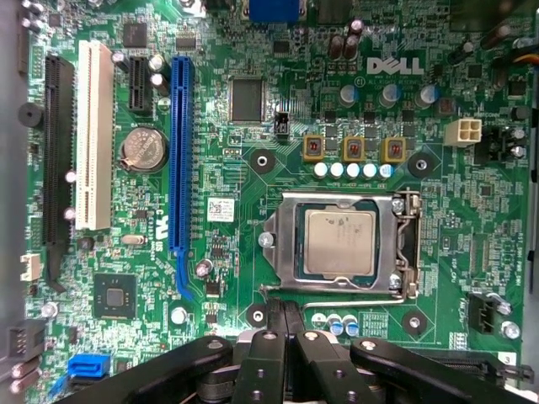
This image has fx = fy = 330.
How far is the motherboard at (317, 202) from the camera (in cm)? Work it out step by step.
Real size ≈ 24.5 cm
Endpoints: (27, 202), (527, 202)
Apparent size = 527 − 27 = 500 px
Distance from the camera = focal length × real size / apparent size = 330 × 24.5 / 500 = 16.2 cm
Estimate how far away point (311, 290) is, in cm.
16.0
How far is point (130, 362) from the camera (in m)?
0.168
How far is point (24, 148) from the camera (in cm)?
16.8
